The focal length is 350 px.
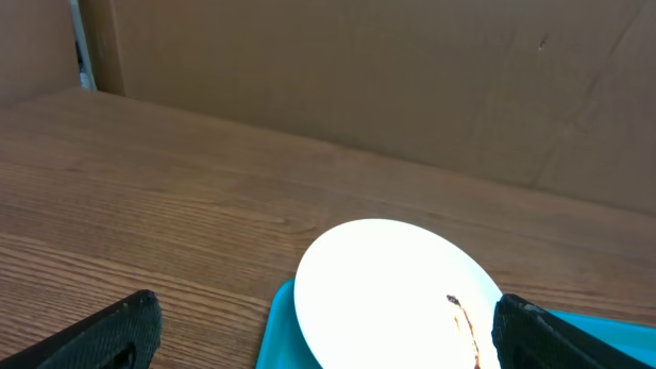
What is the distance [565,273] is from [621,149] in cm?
29.0

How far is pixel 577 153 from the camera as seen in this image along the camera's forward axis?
1.848 ft

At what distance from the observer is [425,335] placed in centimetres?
28.4

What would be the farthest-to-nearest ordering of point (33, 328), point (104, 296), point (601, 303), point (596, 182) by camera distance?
point (596, 182) > point (601, 303) > point (104, 296) > point (33, 328)

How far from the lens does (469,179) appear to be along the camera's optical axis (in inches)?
23.29

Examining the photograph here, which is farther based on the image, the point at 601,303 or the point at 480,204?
the point at 480,204

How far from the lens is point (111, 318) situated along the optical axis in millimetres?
75

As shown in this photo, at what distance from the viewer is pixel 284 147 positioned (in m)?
0.565

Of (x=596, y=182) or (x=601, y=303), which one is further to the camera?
(x=596, y=182)

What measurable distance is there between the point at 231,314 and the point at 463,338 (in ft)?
0.626

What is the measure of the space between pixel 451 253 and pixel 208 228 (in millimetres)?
246

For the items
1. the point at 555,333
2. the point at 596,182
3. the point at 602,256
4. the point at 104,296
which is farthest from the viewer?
the point at 596,182

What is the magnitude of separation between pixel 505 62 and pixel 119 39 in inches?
25.57

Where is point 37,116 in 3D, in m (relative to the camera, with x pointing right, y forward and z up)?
(-0.429, 0.504, 0.100)

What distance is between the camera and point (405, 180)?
0.542 metres

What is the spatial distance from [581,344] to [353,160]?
50.8 centimetres

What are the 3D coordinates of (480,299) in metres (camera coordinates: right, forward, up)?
(0.134, 0.303, -0.102)

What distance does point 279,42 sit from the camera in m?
0.554

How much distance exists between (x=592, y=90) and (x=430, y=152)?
9.85 inches

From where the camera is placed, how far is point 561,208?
0.559m

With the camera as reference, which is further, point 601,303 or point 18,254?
point 601,303

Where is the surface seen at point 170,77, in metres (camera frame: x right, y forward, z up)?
(-0.287, 0.628, 0.196)

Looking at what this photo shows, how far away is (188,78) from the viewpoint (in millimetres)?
621
